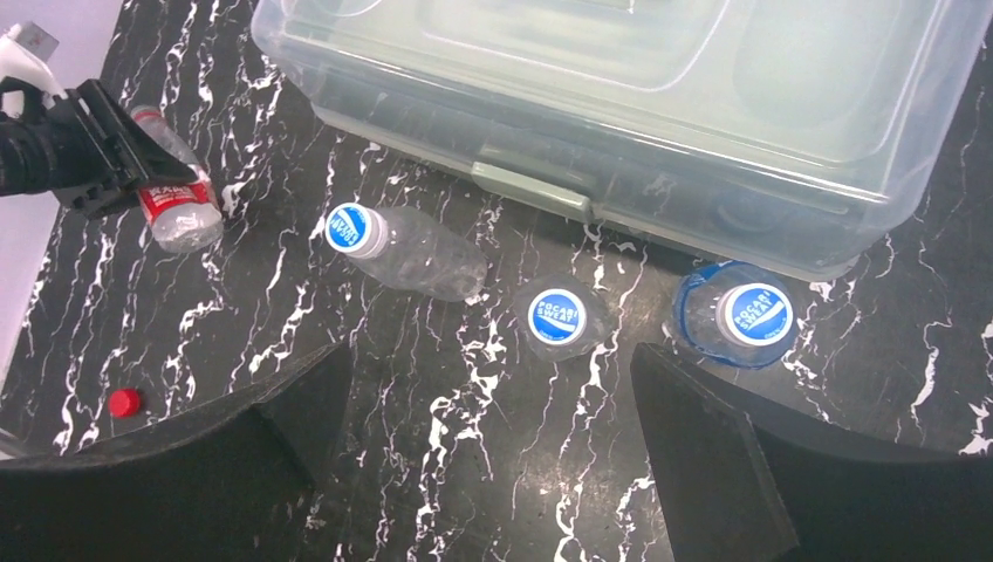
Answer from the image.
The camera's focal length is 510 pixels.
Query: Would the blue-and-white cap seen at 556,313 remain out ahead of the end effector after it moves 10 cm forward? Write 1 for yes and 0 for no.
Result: 0
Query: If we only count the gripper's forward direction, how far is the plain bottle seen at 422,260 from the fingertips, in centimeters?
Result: 15.6 cm in the pointing direction.
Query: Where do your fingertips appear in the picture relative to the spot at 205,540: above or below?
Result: In the picture, the fingertips are above the spot at 205,540.
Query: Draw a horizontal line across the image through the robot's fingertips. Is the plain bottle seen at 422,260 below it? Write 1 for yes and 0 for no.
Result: 0.
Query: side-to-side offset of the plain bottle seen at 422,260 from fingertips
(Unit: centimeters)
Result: For the plain bottle seen at 422,260: 4.7 cm left.
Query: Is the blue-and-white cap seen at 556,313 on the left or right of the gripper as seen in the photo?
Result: Pretty sure it's right.
